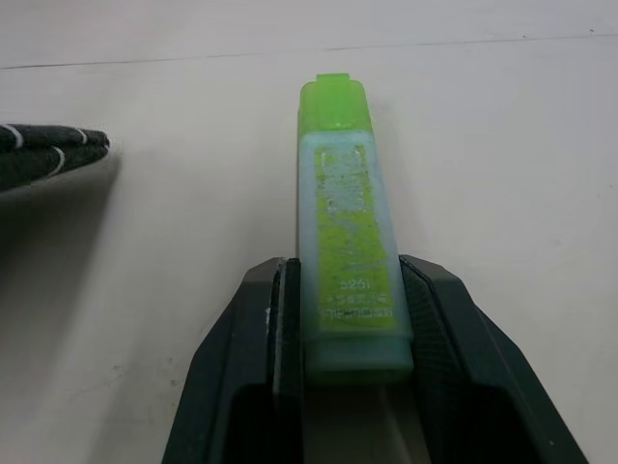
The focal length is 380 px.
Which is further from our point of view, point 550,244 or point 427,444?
point 550,244

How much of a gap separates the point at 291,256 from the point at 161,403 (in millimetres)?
49

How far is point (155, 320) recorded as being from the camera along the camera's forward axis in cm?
9.9

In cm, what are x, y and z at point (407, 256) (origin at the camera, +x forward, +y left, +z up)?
(8.9, -2.4, -0.6)

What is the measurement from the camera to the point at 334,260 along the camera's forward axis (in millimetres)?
84

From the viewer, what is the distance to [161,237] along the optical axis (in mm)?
116

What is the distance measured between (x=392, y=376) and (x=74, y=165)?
110 millimetres

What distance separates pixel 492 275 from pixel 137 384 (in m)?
0.10

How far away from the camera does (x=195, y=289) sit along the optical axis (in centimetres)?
10.4

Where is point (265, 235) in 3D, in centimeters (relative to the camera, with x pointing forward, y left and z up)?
(11.6, 1.1, -0.2)

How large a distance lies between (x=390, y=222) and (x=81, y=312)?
84 mm

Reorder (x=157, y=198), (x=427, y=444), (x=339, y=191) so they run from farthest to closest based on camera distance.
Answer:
(x=157, y=198), (x=339, y=191), (x=427, y=444)

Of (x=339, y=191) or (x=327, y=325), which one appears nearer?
(x=327, y=325)

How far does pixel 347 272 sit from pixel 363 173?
31 mm

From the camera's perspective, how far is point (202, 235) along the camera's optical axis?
0.381 ft

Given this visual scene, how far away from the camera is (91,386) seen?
0.09 meters

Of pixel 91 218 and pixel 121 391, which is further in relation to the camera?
pixel 91 218

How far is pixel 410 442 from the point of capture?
0.08 m

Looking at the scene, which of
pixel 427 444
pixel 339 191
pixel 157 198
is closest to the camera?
pixel 427 444

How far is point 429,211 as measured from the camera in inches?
4.69

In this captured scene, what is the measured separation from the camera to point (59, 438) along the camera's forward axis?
83 mm

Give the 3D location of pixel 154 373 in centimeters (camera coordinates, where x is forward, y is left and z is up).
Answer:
(9.1, 3.5, -3.4)

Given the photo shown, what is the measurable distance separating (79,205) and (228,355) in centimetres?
9.4
